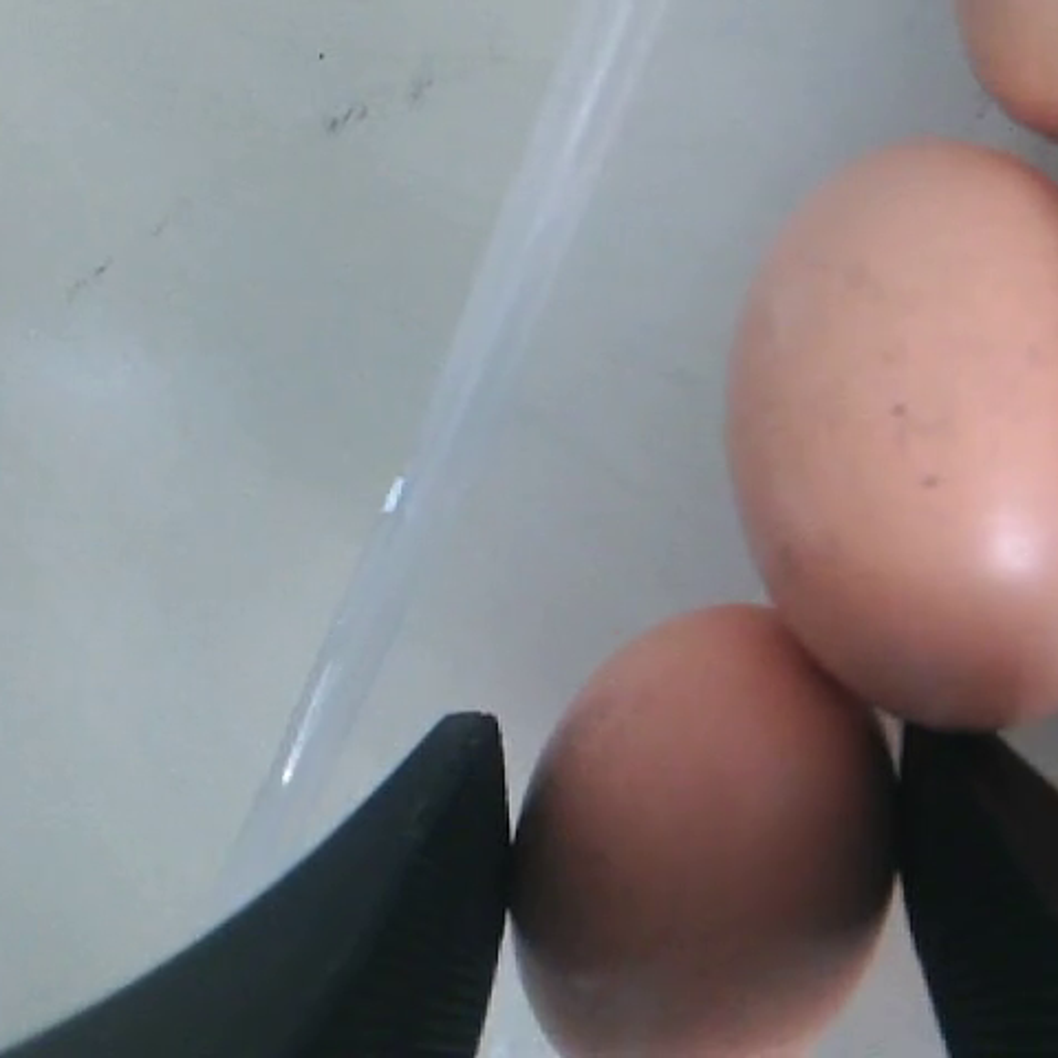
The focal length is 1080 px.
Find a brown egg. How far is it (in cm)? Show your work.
Location: (702, 847)
Opposite edges: (519, 832), (893, 832)
Size in the image = 893 - 519 = 374 px
True size ≈ 3.7 cm
Distance = focal length * true size / size in the image = 1080 * 3.7 / 374 = 10.7 cm
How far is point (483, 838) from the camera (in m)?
0.106
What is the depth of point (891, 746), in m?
0.114
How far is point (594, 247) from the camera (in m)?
0.180
